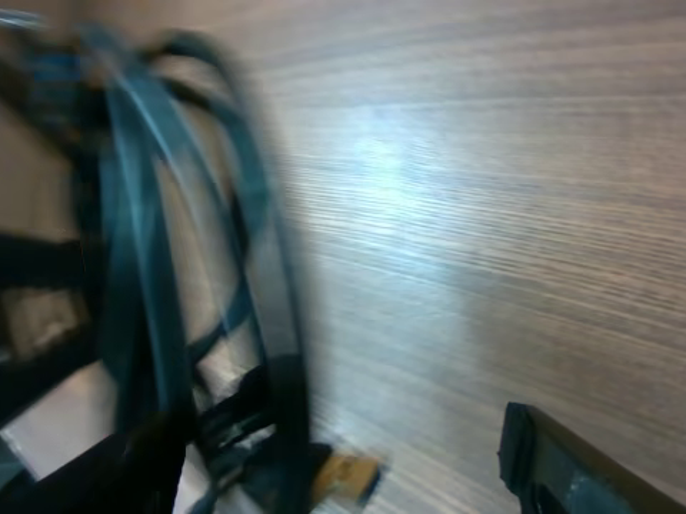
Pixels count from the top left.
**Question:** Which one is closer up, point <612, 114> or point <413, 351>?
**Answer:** Point <612, 114> is in front.

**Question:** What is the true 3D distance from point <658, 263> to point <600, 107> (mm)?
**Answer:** ~93 mm

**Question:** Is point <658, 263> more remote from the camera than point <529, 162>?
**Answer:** No

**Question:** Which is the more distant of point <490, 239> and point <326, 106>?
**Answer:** Point <326, 106> is the more distant one.

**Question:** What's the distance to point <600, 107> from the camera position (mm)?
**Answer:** The camera is 258 mm from point <600, 107>.

